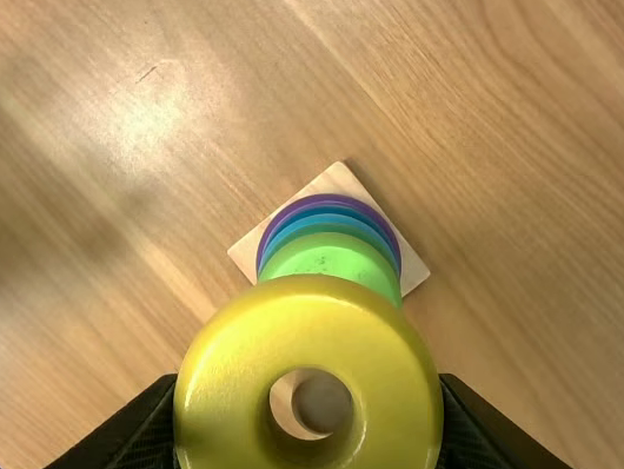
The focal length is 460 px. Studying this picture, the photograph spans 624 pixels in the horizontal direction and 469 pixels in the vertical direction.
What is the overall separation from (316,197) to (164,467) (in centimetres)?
17.2

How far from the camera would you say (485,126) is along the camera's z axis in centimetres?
26.7

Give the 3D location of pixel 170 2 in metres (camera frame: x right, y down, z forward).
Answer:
(-0.082, -0.135, 0.262)

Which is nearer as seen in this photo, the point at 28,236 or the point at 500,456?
the point at 500,456

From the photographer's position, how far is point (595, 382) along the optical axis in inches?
11.25

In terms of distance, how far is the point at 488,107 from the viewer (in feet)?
0.872

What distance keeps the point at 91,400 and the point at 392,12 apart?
0.998 ft

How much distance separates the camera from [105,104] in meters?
0.271

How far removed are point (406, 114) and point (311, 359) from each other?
214 millimetres

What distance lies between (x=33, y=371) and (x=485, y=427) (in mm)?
312

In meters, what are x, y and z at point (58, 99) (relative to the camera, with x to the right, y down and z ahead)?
(-0.152, -0.081, 0.271)

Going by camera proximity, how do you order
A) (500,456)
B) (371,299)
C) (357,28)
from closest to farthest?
(500,456)
(371,299)
(357,28)

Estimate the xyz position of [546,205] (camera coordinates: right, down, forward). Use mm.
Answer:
(140, -17, 272)

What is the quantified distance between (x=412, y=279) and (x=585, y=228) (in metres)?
0.112

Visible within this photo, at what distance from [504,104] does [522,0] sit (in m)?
0.058

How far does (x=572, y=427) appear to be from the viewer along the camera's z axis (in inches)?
11.41

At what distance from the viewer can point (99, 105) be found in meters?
0.271

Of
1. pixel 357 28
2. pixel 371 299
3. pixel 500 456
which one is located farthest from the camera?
pixel 357 28

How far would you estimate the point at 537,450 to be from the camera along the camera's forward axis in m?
0.063

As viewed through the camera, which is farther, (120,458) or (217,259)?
(217,259)

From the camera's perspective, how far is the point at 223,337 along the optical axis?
0.082 metres

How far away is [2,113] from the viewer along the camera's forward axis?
27.2cm

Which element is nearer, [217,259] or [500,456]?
[500,456]
